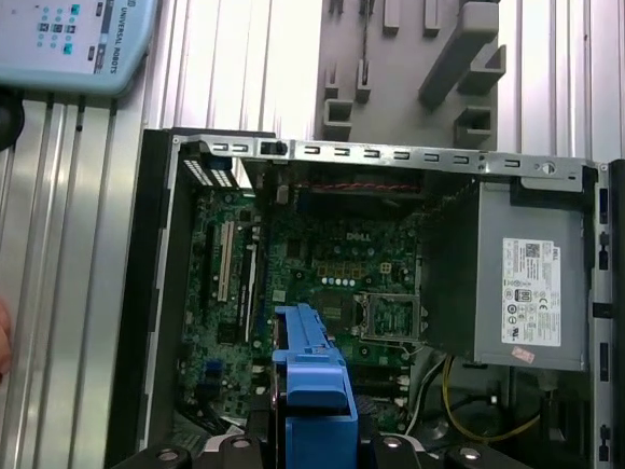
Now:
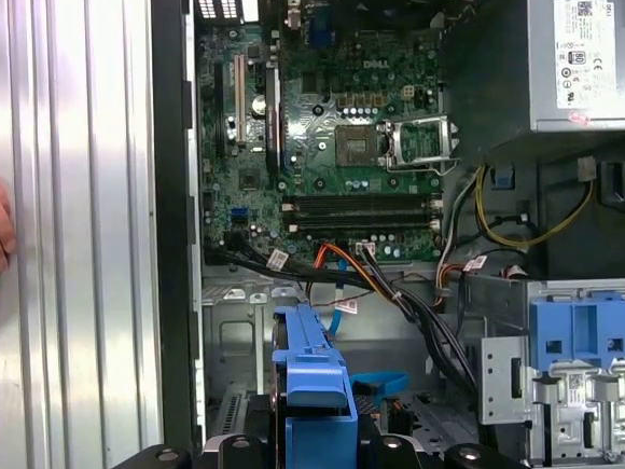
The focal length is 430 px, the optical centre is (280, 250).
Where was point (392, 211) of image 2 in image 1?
[360, 381]
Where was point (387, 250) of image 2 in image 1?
hidden
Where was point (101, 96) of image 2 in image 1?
[106, 238]
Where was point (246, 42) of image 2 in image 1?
[239, 206]
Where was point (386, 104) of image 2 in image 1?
[364, 275]
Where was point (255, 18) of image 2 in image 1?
[250, 187]
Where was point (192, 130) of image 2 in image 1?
[155, 333]
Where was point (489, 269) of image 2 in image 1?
hidden
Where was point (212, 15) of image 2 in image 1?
[210, 184]
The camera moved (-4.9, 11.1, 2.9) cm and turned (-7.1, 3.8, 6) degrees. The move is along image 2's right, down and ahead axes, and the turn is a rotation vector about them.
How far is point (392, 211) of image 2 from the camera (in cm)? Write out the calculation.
In image 1: (360, 381)
Lens distortion: small
With the camera's turn undone = (360, 381) rotated by (7.1, -3.8, -6) degrees = (339, 316)
Shift in y = 316 − 211 = 105 px
Pixels from centre = 316 − 250 = 66 px
Depth = (focal length × move down − pixels from centre × move ahead) / shift = (430 × 11.1 − 66 × 2.9) / 105 = (4773 − 191.4) / 105 = 4581.6 / 105 = 43.6 cm
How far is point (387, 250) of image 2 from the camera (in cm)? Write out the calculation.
In image 1: hidden, so can't triangulate
Depth ≈ 42.8 cm
